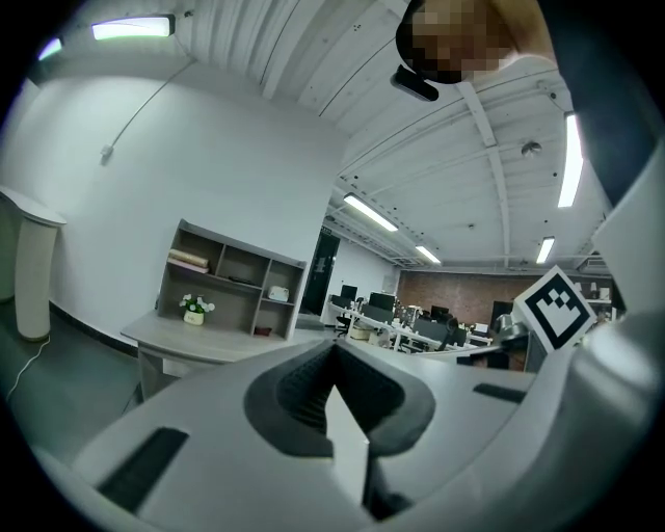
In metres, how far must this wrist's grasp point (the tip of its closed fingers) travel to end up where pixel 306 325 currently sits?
4.16

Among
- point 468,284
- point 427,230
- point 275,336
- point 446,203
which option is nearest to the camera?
point 275,336

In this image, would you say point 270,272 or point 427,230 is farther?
point 427,230

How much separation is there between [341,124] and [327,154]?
46.9 centimetres

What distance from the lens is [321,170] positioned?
4.251 feet

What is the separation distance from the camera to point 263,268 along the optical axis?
1.07 meters

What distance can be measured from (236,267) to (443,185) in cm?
264.5

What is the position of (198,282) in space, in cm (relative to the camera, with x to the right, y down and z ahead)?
(-86.2, 9.6, 82.2)

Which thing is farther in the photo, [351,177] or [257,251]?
[351,177]

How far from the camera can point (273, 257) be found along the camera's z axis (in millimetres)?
1015

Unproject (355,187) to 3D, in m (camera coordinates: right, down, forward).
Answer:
(0.387, -1.372, 2.502)

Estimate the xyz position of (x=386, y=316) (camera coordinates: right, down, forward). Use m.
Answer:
(1.000, 0.938, 2.818)

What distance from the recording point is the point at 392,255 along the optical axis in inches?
194.85

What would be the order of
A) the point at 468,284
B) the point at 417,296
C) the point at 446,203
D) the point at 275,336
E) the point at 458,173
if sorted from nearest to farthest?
1. the point at 275,336
2. the point at 458,173
3. the point at 446,203
4. the point at 468,284
5. the point at 417,296

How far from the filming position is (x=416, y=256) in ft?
15.28

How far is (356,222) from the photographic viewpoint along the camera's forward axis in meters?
3.62

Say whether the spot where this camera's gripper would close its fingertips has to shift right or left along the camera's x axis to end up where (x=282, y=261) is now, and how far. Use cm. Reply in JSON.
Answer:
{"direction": "left", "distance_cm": 36.1}

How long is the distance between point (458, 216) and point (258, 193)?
3165 mm

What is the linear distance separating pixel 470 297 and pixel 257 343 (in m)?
5.63

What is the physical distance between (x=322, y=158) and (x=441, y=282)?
5.33 meters

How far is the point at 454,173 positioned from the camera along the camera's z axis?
151.2cm

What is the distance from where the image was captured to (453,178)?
63.00 inches

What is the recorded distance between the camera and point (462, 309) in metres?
3.99

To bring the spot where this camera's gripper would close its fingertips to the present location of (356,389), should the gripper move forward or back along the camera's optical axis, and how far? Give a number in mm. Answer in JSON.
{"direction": "back", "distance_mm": 31}

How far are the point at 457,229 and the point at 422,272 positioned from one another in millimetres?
2732

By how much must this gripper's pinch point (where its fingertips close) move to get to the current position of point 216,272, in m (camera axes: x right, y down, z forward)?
(-0.688, -0.021, 0.680)

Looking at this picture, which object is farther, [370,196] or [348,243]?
[348,243]
